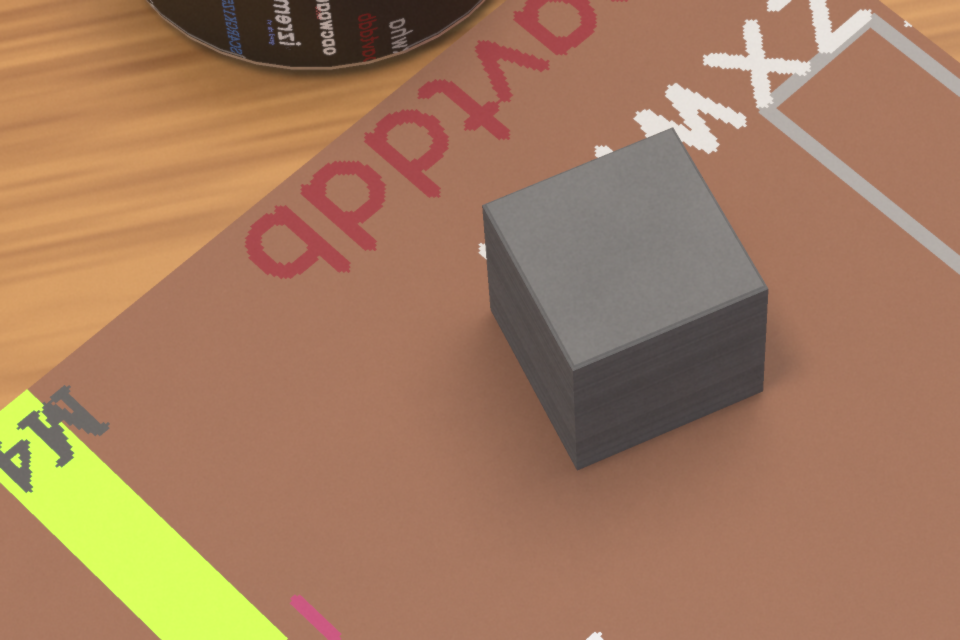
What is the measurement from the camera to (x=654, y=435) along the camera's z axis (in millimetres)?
647

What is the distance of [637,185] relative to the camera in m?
0.632

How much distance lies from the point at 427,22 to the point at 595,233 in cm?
7.8

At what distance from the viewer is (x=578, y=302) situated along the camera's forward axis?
0.620 metres

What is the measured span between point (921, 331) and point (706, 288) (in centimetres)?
5.7

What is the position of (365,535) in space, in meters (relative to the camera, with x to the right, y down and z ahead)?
(-0.021, 0.039, 0.641)

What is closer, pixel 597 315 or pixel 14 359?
pixel 597 315

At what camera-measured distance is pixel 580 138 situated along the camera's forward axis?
683 millimetres

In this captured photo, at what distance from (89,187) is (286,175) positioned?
0.125 feet

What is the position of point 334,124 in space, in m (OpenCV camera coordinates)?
(-0.028, -0.038, 0.687)

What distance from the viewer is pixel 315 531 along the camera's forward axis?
64.2cm

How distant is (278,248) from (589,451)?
2.99 inches

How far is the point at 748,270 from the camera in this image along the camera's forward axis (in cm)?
62.2

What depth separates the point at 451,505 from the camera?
64.3 centimetres

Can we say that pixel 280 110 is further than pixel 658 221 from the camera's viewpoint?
Yes

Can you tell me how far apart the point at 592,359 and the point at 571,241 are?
2.4 centimetres

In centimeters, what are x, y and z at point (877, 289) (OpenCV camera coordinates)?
(7.4, -0.6, 66.3)

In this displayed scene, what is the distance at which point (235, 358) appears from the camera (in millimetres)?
661

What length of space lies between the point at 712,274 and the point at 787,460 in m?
0.044

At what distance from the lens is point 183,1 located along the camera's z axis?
68.3 cm

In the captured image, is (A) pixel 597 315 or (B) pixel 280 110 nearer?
(A) pixel 597 315
